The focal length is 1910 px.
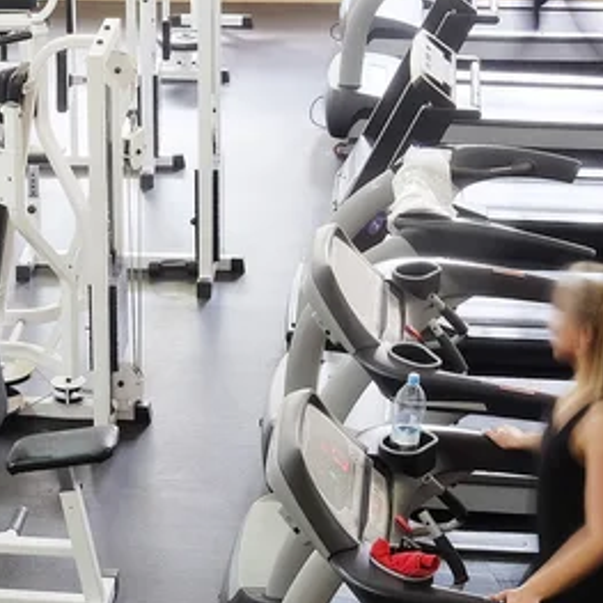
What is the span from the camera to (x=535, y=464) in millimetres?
3986

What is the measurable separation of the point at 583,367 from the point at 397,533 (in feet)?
1.85

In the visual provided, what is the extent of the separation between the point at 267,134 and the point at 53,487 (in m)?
3.81

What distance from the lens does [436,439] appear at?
3.78 meters

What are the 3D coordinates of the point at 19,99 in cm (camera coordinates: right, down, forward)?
(-85, -61, 571)

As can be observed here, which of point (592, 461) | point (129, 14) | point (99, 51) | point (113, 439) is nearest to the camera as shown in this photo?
point (592, 461)

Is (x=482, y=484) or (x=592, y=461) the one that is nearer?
(x=592, y=461)

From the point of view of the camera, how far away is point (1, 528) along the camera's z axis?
545 cm

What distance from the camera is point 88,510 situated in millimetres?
5574

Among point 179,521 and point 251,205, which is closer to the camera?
point 179,521

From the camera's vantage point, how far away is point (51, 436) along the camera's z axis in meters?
4.65

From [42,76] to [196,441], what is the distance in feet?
4.17

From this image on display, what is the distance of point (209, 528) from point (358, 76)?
11.8 ft

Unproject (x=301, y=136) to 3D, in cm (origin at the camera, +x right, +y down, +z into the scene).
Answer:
(0, -79, 921)

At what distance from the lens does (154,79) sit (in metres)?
8.26

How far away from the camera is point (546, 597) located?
12.7ft

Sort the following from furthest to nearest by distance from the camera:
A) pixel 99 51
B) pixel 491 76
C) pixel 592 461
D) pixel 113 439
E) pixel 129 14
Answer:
pixel 491 76 → pixel 129 14 → pixel 99 51 → pixel 113 439 → pixel 592 461

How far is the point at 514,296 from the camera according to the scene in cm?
439

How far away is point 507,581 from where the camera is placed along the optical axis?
4699 mm

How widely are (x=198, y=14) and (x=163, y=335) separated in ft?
3.97

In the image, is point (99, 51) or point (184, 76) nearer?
point (99, 51)

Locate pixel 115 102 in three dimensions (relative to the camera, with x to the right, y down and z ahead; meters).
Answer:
(-0.54, -0.58, 5.56)

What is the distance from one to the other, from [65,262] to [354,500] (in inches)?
112
